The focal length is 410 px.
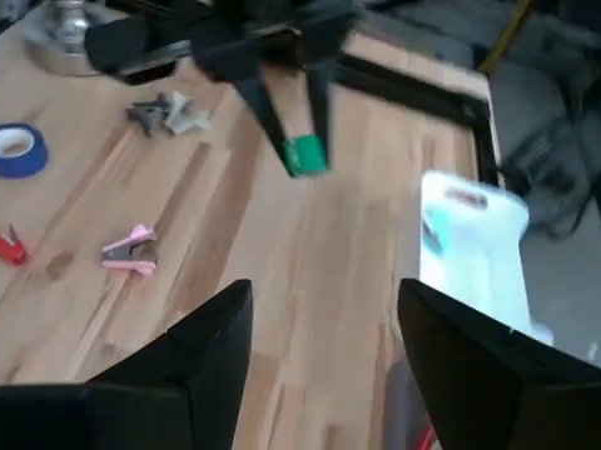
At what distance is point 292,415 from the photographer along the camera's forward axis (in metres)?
0.366

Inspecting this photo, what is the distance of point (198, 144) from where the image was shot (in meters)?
0.525

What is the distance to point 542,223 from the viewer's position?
186.9 centimetres

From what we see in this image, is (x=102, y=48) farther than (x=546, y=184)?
No

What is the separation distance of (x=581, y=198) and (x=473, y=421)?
80.99 inches

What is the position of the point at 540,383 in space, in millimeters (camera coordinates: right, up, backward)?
(34, -22, -57)

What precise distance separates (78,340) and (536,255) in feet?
6.299

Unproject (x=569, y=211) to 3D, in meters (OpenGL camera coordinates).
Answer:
(1.197, 0.059, -1.816)

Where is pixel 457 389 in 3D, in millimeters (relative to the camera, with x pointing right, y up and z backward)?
(29, -31, -76)

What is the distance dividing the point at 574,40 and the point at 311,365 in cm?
364.5

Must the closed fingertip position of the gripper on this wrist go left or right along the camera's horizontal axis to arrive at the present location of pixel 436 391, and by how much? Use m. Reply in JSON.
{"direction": "right", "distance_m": 0.020}

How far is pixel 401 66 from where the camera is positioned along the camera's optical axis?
29.60 inches

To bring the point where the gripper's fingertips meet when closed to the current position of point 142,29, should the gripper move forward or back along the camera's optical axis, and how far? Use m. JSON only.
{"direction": "forward", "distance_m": 0.078}

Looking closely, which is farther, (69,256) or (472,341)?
(69,256)

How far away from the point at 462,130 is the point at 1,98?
26.62 inches

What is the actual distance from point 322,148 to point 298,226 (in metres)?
0.282

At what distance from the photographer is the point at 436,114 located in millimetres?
694

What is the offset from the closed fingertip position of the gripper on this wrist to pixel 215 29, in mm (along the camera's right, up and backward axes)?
(-49, 113, -85)

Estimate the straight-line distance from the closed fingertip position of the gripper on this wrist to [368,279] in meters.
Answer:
0.373

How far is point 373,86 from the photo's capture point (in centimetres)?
68.9

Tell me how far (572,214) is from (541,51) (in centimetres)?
178.5

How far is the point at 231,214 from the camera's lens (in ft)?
1.562

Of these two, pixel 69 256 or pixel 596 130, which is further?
pixel 596 130

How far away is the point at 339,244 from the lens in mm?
491

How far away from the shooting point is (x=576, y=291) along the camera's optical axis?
174.0 cm

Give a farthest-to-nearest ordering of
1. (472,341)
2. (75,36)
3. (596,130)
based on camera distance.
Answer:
(596,130), (75,36), (472,341)

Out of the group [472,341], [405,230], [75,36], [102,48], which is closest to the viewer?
[472,341]
